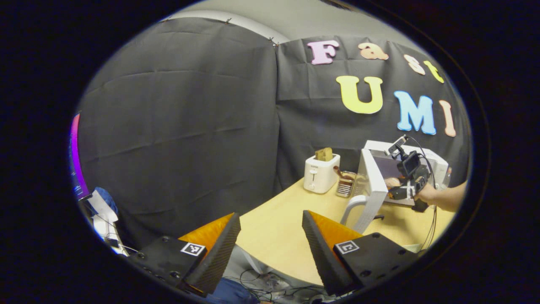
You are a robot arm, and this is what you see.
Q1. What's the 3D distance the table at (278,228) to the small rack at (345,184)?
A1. 0.376 m.

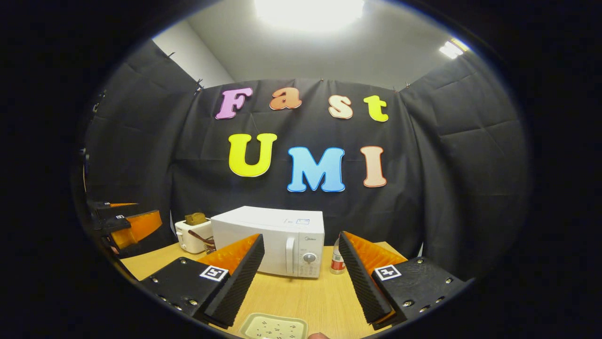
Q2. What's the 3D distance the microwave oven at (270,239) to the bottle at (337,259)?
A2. 0.266 m.

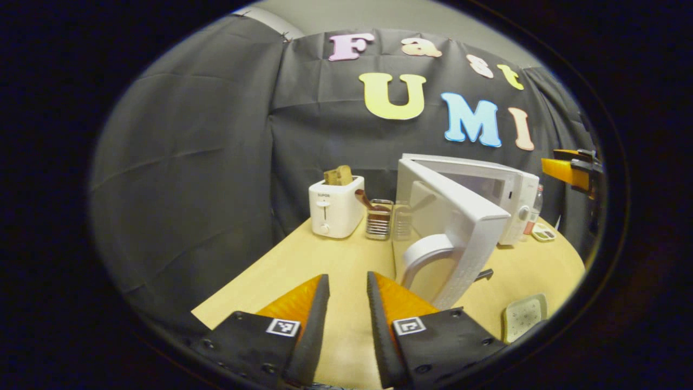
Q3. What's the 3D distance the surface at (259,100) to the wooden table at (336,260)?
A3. 0.885 m.

